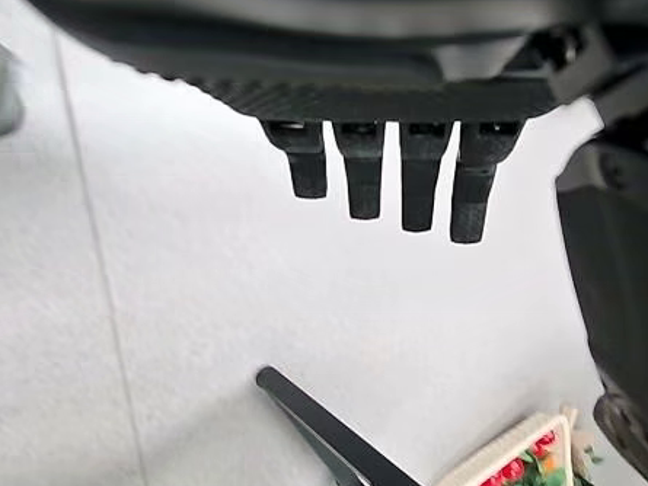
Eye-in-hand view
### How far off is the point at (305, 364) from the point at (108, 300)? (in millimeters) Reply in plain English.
Estimated: 299 millimeters.

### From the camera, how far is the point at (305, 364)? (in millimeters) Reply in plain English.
Close to 706 millimeters.

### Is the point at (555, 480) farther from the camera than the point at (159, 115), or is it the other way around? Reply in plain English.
the point at (555, 480)

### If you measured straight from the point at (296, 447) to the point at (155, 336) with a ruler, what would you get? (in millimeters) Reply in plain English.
Straight line: 307 millimeters.

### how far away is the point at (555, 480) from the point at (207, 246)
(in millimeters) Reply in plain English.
Close to 1156 millimeters.

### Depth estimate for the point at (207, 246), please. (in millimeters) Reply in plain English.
About 594 millimeters.

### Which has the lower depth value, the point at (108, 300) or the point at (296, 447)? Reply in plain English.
The point at (108, 300) is closer to the camera.

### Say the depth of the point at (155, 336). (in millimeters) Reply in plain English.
Looks like 572 millimeters.

